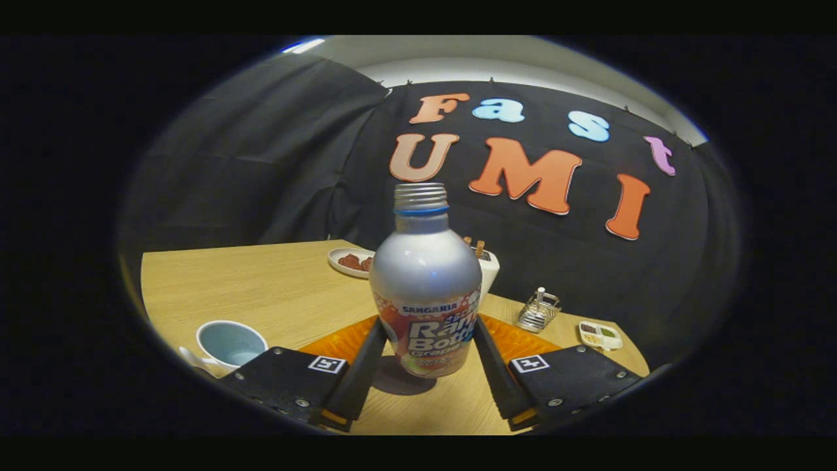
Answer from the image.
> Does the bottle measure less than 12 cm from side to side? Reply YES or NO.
YES
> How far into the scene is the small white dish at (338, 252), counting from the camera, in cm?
63.0
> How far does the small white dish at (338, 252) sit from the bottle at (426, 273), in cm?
59.9
